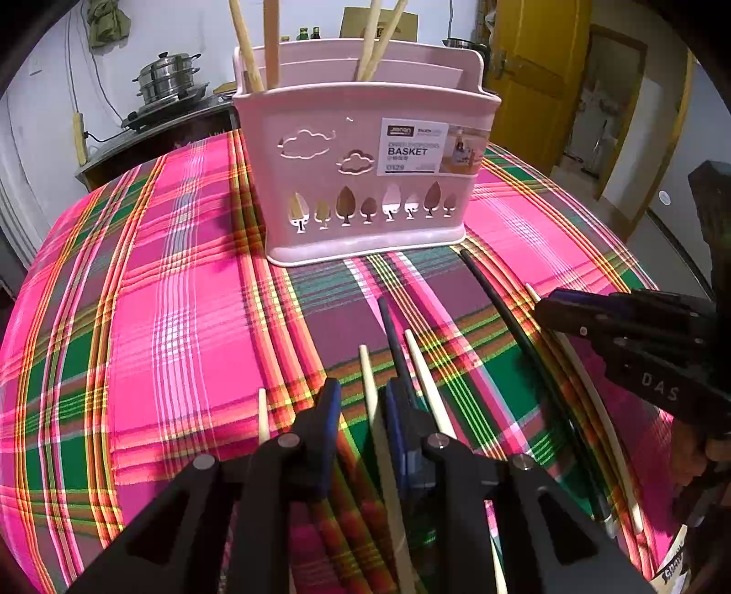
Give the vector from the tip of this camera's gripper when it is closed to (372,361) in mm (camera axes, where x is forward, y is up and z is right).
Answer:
(7, 12, 5)

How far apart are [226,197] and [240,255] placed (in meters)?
0.096

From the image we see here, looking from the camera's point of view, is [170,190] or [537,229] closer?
[537,229]

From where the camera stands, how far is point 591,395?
0.122 metres

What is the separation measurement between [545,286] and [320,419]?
178mm

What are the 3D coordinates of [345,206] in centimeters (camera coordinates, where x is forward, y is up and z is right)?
(15.6, 6.3, -0.9)

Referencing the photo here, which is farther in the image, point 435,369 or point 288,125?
point 435,369

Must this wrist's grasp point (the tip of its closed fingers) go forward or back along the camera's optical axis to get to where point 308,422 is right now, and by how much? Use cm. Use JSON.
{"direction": "back", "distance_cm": 4.1}

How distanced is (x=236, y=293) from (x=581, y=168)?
415.0cm

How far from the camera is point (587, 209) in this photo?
0.259 metres

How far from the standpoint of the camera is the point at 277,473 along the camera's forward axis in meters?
0.064

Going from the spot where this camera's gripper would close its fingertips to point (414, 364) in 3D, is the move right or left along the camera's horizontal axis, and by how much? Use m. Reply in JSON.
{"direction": "right", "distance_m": 0.026}

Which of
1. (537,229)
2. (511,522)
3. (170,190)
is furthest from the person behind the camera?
(170,190)

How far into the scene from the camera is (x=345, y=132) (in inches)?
4.62

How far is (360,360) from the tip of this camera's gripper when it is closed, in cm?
1.4

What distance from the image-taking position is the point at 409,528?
9.0 cm

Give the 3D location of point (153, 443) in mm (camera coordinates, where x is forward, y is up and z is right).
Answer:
(103, -66, -107)

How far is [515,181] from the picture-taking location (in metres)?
0.274

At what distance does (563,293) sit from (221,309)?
21.2 centimetres

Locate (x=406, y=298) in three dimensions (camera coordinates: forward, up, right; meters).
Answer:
(0.162, 0.009, 0.026)

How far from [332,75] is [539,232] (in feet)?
0.698

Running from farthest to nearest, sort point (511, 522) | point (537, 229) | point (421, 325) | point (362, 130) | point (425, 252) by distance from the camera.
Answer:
point (537, 229) → point (425, 252) → point (421, 325) → point (362, 130) → point (511, 522)

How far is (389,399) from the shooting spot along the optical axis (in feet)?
0.351

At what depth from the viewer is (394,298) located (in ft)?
0.530

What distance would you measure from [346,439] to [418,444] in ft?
0.152

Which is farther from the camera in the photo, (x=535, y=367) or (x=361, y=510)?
(x=535, y=367)

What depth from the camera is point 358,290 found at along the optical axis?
0.537 feet
